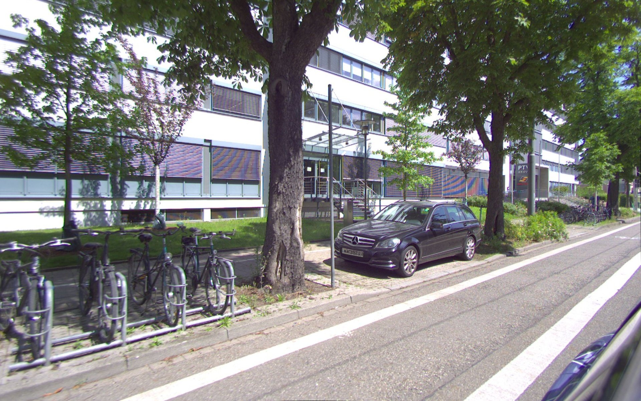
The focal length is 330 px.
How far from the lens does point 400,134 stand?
19730mm

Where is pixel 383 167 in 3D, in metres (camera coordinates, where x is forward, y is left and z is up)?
(20.64, -4.18, 1.72)

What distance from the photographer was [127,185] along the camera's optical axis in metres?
14.7

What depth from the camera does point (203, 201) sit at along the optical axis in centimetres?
1681

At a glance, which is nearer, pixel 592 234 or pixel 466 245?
pixel 466 245

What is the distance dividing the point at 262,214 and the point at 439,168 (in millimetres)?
17061

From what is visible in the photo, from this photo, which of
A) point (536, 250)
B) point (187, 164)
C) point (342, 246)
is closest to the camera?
point (342, 246)

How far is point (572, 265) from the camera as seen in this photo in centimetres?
723

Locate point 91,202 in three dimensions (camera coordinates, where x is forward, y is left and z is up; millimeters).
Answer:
(13755, 9327, -225)

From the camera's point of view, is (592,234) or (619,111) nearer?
(592,234)

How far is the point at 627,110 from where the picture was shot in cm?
2342

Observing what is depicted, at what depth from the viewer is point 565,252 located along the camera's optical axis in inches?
350

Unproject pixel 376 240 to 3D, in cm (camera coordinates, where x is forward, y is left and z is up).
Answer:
(659, -120, -83)

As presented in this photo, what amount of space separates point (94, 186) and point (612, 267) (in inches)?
674

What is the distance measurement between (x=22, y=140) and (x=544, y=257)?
12202 millimetres

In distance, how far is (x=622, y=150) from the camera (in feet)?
79.4

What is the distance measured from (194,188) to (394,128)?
470 inches

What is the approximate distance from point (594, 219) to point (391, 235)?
19.3 meters

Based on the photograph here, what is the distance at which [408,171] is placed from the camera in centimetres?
1963

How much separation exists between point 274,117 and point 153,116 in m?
10.0

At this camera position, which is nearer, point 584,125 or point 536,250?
point 536,250

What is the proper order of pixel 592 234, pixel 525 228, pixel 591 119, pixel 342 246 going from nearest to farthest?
pixel 342 246 < pixel 525 228 < pixel 592 234 < pixel 591 119

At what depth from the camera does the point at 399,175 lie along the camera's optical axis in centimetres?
2462
